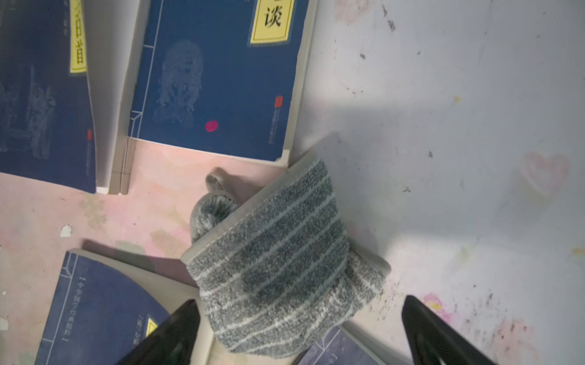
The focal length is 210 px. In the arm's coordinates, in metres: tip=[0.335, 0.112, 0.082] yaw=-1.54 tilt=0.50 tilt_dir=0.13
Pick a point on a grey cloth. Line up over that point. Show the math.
Grey cloth: pixel (272, 252)
Going straight down, the gripper lands at: (295, 279)
Gap right in the picture ≈ -0.014 m
Gap up in the picture ≈ 0.015 m
Picture right, in the arm's axes = (cos(yaw), sin(yaw)) = (cos(-1.54), sin(-1.54)) = (0.031, -1.000)
Picture up, in the arm's axes = (-sin(yaw), cos(yaw)) = (1.000, 0.031)
Move = gap right × picture right + gap up × picture up = -0.014 × (0.031, -1.000) + 0.015 × (1.000, 0.031) = (0.015, 0.014) m
Target = tip + move = (0.335, 0.112) + (0.015, 0.014) = (0.350, 0.126) m
Length of the move = √(0.015² + 0.014²) = 0.021 m
Lined up to begin with (within 0.02 m)? 0.021 ≥ 0.02, so no
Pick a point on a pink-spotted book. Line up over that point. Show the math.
Pink-spotted book: pixel (221, 79)
Going straight down, the gripper lands at: (295, 279)
Gap right in the picture ≈ -0.058 m
Gap up in the picture ≈ 0.129 m
Picture right, in the arm's axes = (cos(yaw), sin(yaw)) = (cos(-1.54), sin(-1.54)) = (0.031, -1.000)
Picture up, in the arm's axes = (-sin(yaw), cos(yaw)) = (1.000, 0.031)
Move = gap right × picture right + gap up × picture up = -0.058 × (0.031, -1.000) + 0.129 × (1.000, 0.031) = (0.127, 0.062) m
Target = tip + move = (0.335, 0.112) + (0.127, 0.062) = (0.462, 0.174) m
Length of the move = √(0.127² + 0.062²) = 0.141 m
Lined up to begin with (within 0.02 m)? 0.141 ≥ 0.02, so no
